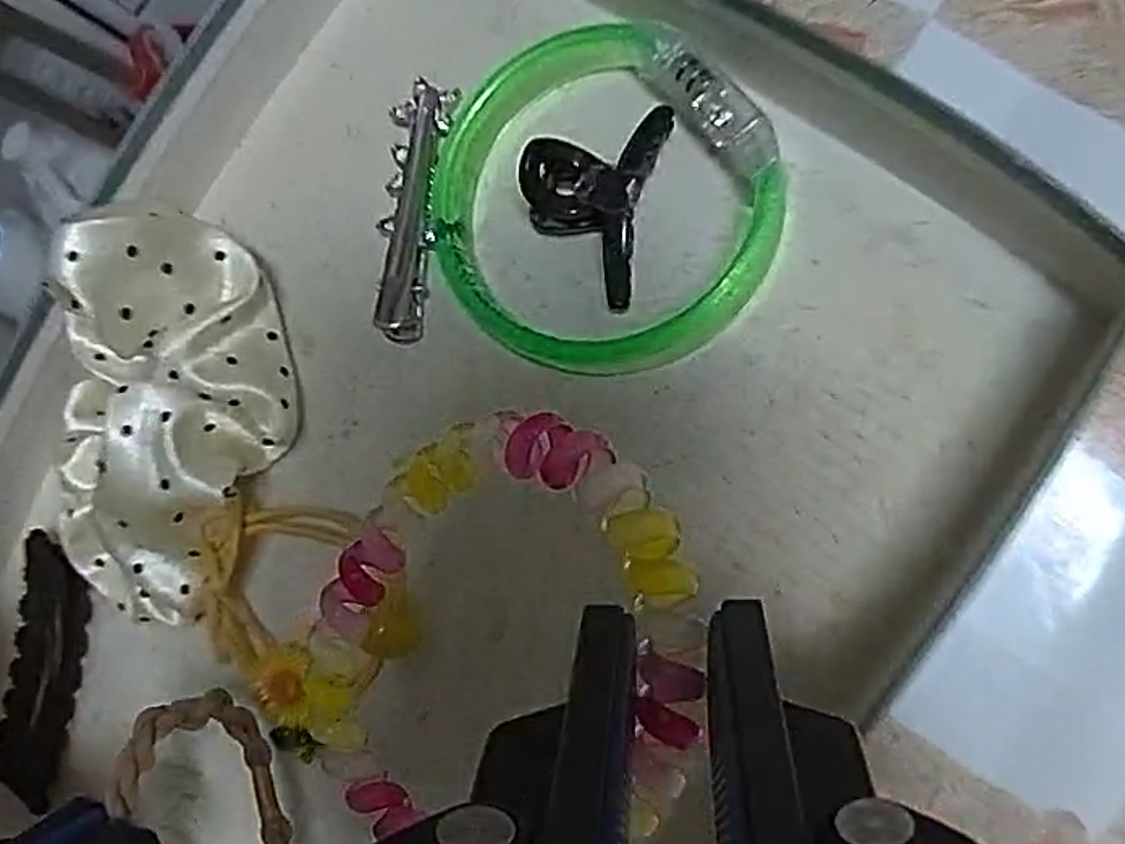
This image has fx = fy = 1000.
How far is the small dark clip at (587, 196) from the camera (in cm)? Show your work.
Actual size ≈ 2.4 cm
Edge pixels: (520, 180), (636, 208)
Size in pixels = sqrt((636 - 520)^2 + (208 - 180)^2) = 119 px
Distance = focal length * actual size / size in pixels = 1000 * 2.4 / 119 = 20.2 cm
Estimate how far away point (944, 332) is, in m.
0.196
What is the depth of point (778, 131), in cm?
21.0
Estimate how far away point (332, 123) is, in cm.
23.7
